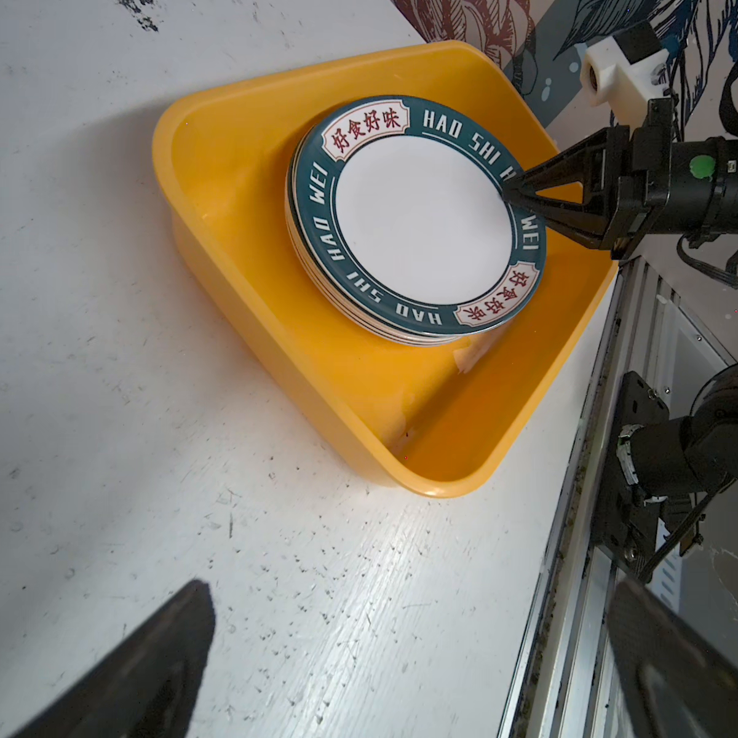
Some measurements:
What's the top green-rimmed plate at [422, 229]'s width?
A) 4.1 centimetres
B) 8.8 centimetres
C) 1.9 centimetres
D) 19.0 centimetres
D
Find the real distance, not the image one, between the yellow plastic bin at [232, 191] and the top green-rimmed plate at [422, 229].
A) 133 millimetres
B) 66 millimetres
A
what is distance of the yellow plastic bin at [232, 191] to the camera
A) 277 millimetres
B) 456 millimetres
A
